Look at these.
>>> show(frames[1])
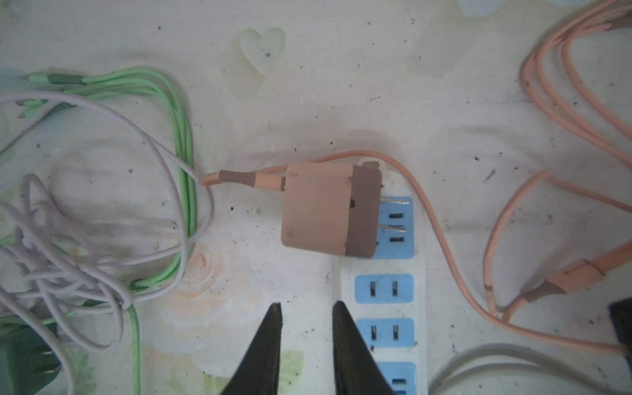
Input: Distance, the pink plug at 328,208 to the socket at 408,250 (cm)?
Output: About 6.0 centimetres.
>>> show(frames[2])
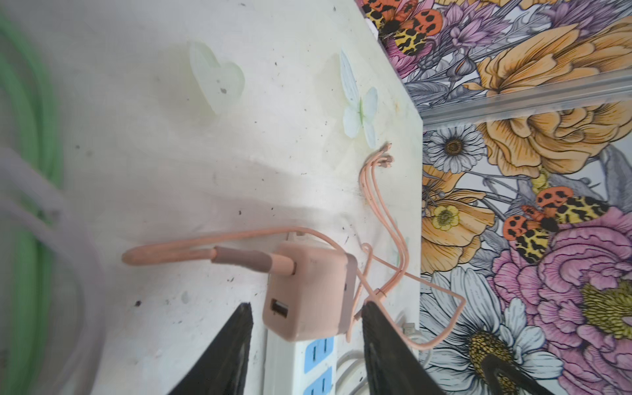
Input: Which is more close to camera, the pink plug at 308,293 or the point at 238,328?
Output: The point at 238,328.
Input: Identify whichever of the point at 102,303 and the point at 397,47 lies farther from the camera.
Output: The point at 397,47.
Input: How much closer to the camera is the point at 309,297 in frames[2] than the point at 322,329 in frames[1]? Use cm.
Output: 5.5 centimetres.
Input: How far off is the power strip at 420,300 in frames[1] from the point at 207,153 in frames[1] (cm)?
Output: About 16.5 centimetres.
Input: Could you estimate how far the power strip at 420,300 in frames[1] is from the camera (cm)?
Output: About 12.9 centimetres.
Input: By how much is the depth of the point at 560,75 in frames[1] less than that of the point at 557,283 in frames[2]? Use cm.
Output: 27.3 centimetres.
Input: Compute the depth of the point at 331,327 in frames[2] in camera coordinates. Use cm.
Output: About 11.2 centimetres.
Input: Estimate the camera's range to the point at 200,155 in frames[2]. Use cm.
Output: About 11.8 centimetres.
